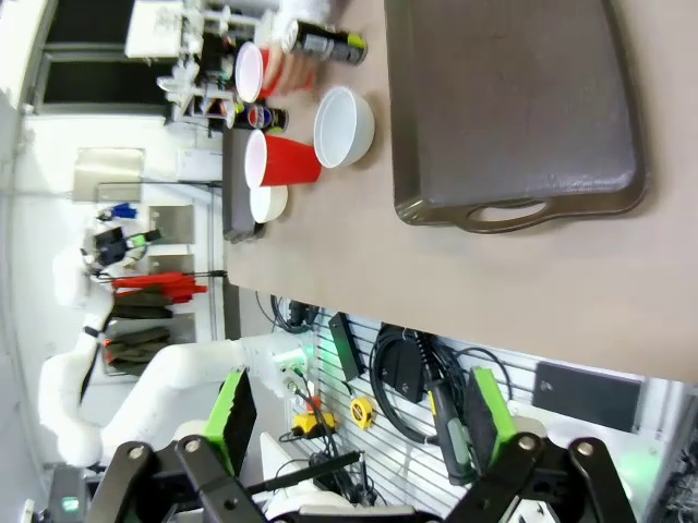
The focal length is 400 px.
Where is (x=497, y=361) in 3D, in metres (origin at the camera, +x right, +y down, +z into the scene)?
(0.208, 0.133, 0.539)

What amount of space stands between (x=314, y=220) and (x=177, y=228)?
415.2 cm

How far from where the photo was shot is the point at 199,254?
14.526ft

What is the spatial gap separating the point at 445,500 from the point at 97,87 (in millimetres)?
5553

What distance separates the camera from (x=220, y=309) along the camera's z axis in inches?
177.90

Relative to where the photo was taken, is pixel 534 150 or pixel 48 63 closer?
pixel 534 150

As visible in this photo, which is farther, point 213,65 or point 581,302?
point 213,65

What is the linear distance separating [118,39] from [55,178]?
2118 millimetres

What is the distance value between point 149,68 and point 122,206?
1.978 m

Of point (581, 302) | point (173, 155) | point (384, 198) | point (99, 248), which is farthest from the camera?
point (173, 155)

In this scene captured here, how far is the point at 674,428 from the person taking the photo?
31.3 centimetres

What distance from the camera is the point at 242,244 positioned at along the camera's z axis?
1041mm

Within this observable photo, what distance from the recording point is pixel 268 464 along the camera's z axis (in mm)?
1205

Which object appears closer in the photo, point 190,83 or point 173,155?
point 190,83

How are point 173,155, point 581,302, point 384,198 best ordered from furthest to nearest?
point 173,155
point 384,198
point 581,302

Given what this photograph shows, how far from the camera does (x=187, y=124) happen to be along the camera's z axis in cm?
434.4

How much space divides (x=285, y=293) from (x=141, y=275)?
3842 mm

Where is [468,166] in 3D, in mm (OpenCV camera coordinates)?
(117, -106, 386)

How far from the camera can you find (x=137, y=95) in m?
4.242

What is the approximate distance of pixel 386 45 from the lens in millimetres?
440

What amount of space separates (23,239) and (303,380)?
434.2cm

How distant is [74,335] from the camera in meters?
3.671

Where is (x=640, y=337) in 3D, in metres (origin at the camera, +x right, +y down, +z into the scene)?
(0.222, 0.052, 0.248)
